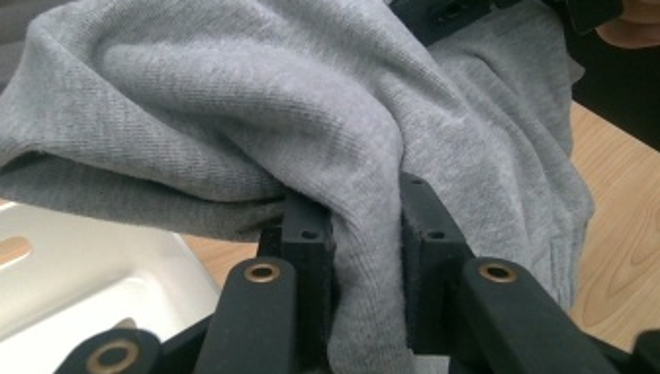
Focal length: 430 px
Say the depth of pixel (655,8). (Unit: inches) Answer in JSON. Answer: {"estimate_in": 7.0}
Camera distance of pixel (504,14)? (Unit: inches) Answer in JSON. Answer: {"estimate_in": 7.5}
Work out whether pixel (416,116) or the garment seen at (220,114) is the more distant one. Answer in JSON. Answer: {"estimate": "pixel (416,116)"}
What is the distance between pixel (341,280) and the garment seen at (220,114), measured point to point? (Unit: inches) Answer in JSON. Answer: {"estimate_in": 1.7}
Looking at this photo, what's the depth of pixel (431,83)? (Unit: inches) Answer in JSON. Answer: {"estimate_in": 4.7}
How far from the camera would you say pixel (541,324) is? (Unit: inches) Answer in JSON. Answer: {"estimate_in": 2.4}
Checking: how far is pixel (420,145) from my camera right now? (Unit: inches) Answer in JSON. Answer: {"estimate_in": 4.5}
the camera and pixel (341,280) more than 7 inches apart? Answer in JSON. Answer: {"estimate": false}
